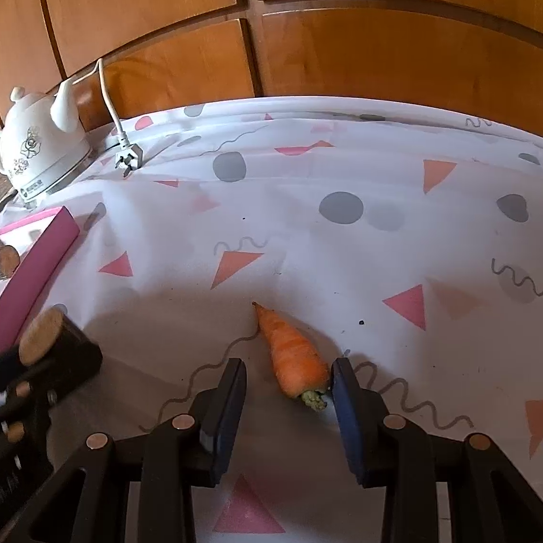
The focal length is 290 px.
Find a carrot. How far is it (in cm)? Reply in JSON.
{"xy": [292, 352], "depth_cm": 12.0}
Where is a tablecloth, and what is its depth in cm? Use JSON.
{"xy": [389, 265], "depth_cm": 16.2}
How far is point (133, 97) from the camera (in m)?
0.349
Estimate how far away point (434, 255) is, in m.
0.163
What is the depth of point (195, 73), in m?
0.309
